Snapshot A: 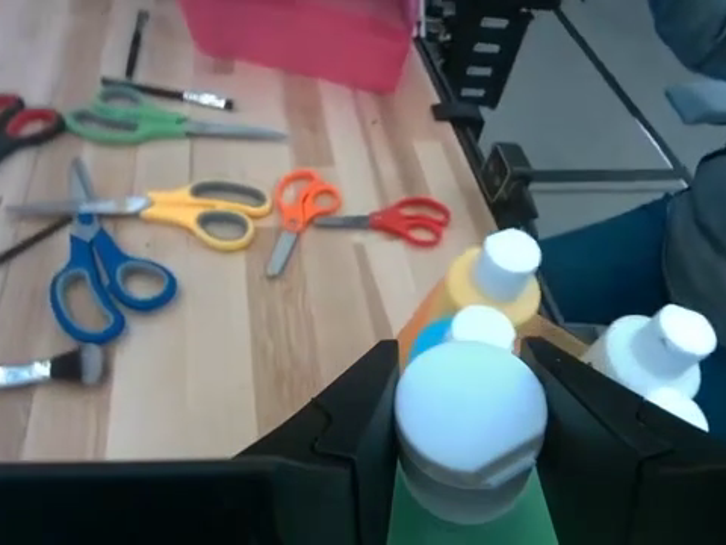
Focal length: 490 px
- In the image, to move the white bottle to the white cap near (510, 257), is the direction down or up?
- Up.
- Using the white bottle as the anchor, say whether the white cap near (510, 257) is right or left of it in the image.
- Left.
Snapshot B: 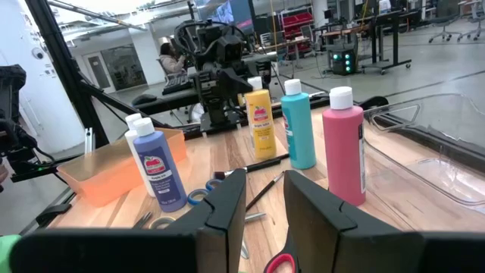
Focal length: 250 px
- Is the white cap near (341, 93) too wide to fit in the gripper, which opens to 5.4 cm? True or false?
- False.
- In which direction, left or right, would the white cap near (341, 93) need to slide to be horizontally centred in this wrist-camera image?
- Left.
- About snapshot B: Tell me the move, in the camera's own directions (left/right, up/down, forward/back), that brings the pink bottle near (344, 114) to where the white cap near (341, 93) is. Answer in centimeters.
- 0.3 cm to the left, 2.6 cm up, 0.1 cm forward.
